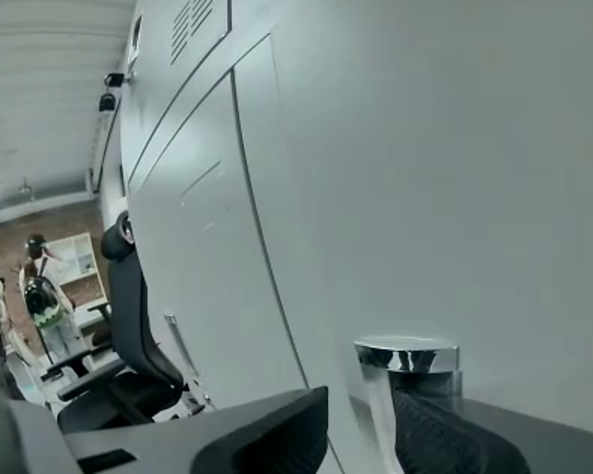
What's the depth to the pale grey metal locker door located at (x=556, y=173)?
0.035 meters.

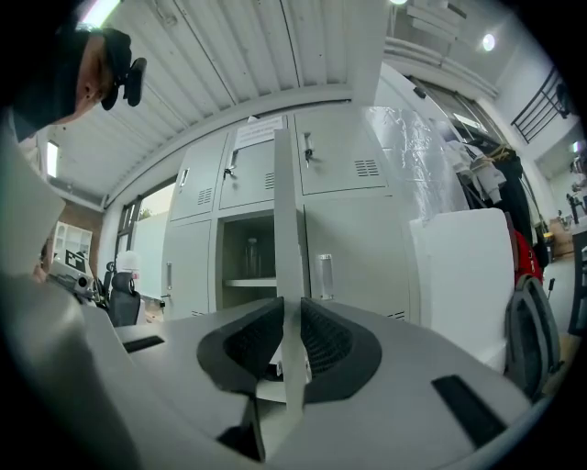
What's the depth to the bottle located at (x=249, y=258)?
0.620 meters.

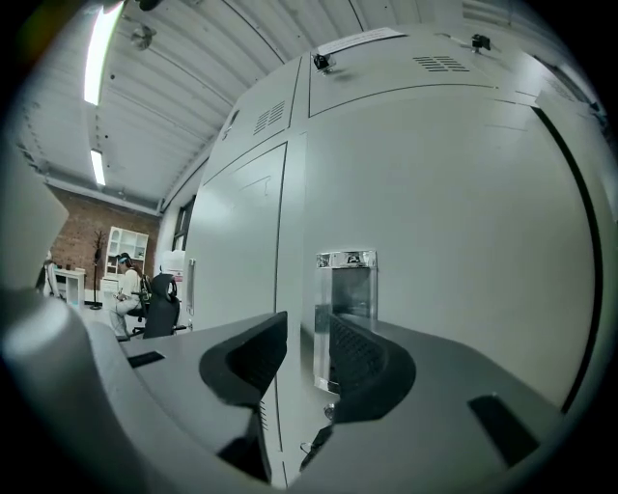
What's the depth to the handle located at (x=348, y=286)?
0.099 meters.

